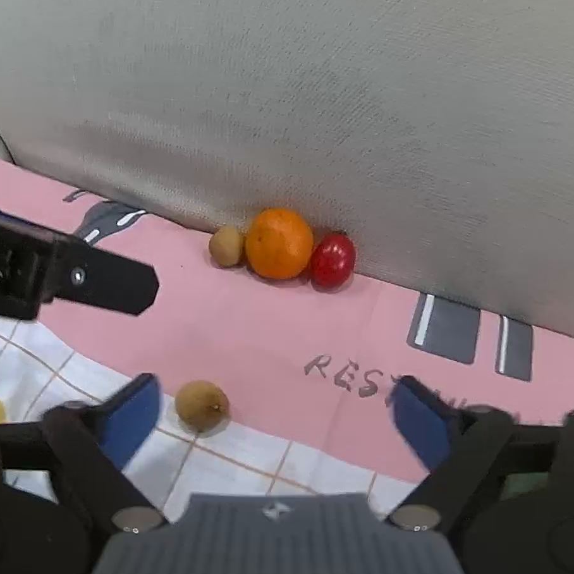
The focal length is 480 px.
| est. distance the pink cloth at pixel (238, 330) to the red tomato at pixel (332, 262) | 74 millimeters. |
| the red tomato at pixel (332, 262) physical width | 29 millimeters. |
